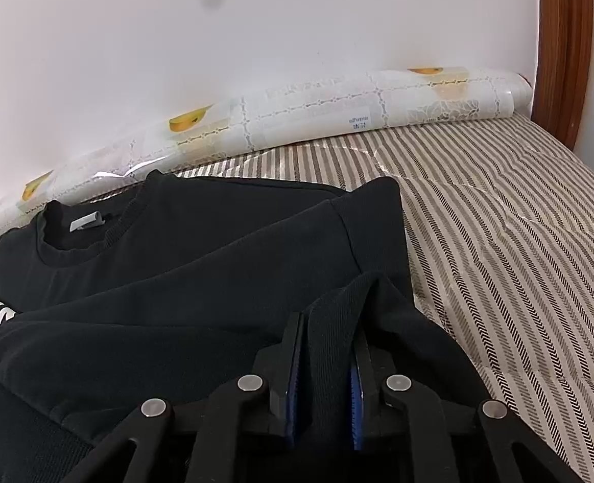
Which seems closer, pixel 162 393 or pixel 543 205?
pixel 162 393

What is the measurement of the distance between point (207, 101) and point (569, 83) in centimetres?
43.3

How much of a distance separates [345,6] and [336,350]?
0.29 meters

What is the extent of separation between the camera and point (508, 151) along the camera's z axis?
229 mm

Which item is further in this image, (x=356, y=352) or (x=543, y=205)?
(x=543, y=205)

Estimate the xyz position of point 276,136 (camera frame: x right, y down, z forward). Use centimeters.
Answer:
(-1.9, -9.2, 26.9)

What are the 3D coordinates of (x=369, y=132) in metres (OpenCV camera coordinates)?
(0.066, -0.102, 0.279)

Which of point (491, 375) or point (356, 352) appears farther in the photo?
point (491, 375)

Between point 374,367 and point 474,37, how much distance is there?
340 mm

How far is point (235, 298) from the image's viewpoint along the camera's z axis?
154 mm

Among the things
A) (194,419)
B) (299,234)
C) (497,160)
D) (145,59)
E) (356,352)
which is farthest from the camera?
(145,59)

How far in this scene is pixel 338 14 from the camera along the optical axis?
0.24 metres

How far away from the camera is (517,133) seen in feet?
0.81

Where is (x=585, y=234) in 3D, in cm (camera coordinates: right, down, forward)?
(19.8, -0.5, 15.2)

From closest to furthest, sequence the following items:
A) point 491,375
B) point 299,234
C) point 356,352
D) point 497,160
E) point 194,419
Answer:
point 194,419, point 356,352, point 491,375, point 299,234, point 497,160

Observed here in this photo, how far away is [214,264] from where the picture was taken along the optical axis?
16.8 cm

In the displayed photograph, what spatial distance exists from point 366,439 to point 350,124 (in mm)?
255

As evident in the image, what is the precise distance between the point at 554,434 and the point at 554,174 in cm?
21.3

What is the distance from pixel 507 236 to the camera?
16.6 centimetres

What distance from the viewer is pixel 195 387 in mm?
127

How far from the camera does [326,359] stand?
3.70 inches

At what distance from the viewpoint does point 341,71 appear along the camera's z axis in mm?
277

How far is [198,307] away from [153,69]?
252mm
